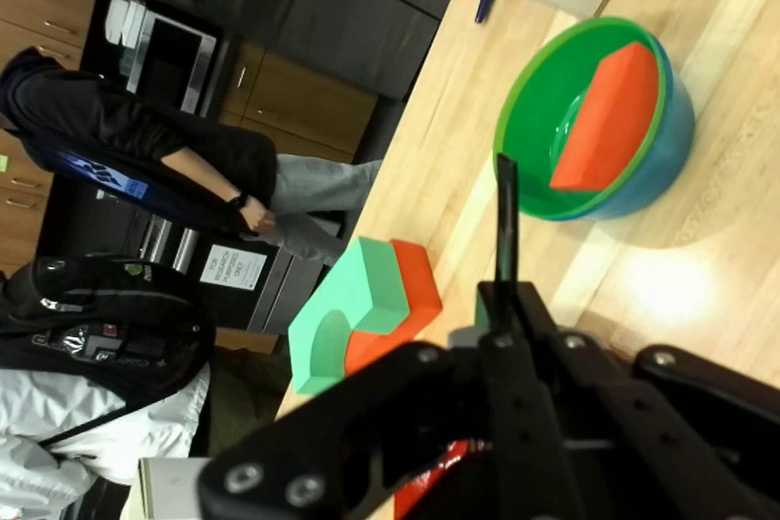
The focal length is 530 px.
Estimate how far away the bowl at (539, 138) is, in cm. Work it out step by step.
Physical span: about 12.2 cm
Edge pixels: (553, 39), (631, 213)
Apparent span = sqrt((631 - 553)^2 + (213 - 39)^2) = 191 px
Depth = focal length * physical span / apparent span = 530 * 12.2 / 191 = 33.9 cm
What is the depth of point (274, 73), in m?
2.412
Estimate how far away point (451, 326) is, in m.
0.447
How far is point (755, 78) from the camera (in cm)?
28.2
